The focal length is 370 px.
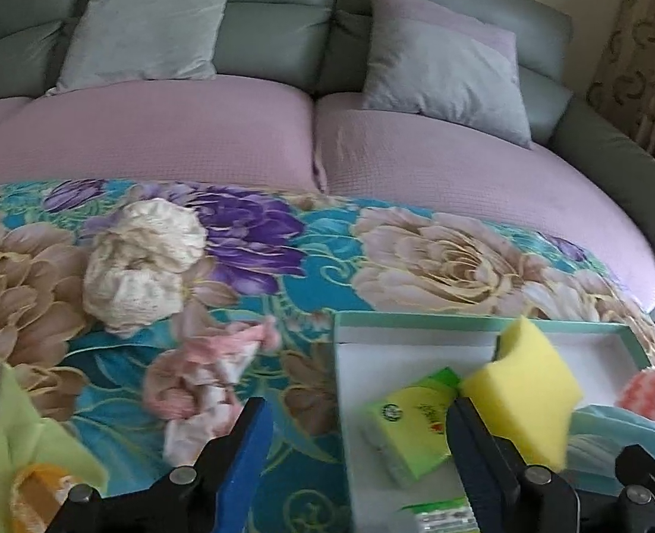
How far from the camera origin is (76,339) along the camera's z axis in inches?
7.85

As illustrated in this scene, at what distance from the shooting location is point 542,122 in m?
0.910

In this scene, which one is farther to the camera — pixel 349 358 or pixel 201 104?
pixel 201 104

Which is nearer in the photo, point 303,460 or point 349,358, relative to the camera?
point 303,460

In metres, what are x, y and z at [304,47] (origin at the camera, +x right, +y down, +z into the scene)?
(-0.067, -0.556, 0.806)

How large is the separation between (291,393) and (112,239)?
0.541 ft

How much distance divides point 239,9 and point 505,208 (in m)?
0.793

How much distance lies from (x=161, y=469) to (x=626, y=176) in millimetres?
1088

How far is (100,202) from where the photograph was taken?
31.3 centimetres

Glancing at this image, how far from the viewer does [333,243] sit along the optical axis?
0.320 meters

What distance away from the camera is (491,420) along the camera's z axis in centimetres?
16.2

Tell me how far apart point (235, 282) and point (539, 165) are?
2.237ft

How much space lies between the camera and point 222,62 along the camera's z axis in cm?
75.3

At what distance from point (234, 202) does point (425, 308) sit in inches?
8.01

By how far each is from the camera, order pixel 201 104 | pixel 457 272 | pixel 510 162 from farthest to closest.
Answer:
pixel 510 162 > pixel 201 104 > pixel 457 272

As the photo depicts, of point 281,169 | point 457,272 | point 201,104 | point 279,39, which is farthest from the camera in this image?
point 279,39

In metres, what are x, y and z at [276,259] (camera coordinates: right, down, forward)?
(-0.041, -0.006, 0.292)

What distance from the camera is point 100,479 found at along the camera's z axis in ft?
0.456

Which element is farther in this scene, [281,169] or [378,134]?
[378,134]

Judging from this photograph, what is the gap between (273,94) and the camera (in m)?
0.692

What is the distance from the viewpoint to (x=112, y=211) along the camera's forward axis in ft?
0.999

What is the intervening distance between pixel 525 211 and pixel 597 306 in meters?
0.200

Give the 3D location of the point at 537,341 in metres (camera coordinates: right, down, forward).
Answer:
(0.141, 0.048, 0.214)
